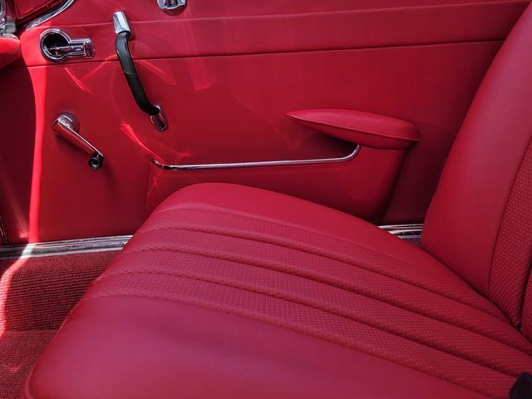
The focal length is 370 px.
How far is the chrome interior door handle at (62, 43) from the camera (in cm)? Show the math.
Edge pixels: (39, 44), (92, 44)
True size ≈ 10.9 cm
Size in the image = 92 - 39 = 53 px
Depth = focal length * true size / size in the image = 370 * 10.9 / 53 = 76.1 cm
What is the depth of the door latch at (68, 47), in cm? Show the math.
Edge pixels: (39, 45), (93, 45)
True size ≈ 10.9 cm
Size in the image = 93 - 39 = 54 px
Depth = focal length * true size / size in the image = 370 * 10.9 / 54 = 74.7 cm
